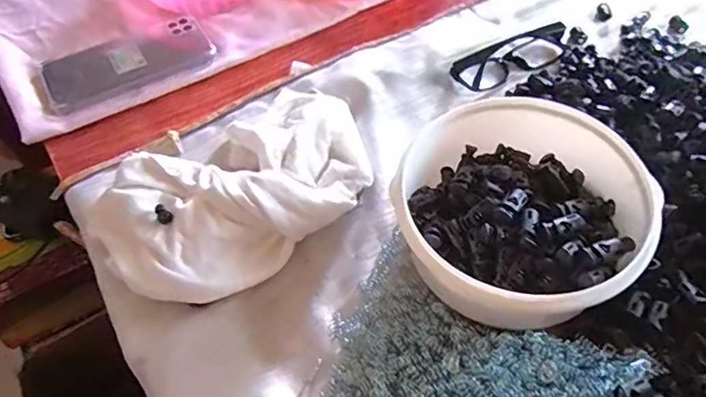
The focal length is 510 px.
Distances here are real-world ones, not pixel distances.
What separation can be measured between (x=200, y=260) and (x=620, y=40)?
485mm

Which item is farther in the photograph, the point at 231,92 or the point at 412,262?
the point at 231,92

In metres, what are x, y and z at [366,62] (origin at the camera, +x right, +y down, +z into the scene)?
(0.013, -0.136, 0.508)

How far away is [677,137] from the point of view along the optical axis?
1.233ft

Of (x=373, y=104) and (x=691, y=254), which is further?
(x=373, y=104)

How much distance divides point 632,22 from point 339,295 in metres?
0.45

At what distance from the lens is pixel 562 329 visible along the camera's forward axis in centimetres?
34.0

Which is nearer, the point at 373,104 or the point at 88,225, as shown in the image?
the point at 88,225

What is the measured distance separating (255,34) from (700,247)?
0.46m

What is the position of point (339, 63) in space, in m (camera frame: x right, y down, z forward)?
(-0.014, -0.137, 0.516)

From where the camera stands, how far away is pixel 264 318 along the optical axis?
1.200ft

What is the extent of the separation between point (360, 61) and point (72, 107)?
28.5 centimetres

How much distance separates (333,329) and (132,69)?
13.72 inches

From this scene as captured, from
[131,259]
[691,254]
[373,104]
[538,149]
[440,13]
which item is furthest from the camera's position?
[440,13]

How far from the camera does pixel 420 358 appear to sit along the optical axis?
331 millimetres

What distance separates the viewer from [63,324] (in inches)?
29.07

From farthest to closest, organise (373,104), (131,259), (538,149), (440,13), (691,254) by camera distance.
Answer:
(440,13)
(373,104)
(538,149)
(131,259)
(691,254)

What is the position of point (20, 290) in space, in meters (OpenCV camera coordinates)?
(-0.458, 0.127, 0.698)

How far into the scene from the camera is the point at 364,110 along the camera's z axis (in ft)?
1.53

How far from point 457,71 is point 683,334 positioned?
29.1cm

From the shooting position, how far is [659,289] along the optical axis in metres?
0.33

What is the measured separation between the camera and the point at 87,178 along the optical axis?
44.7 cm

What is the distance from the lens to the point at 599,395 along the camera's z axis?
0.31 m
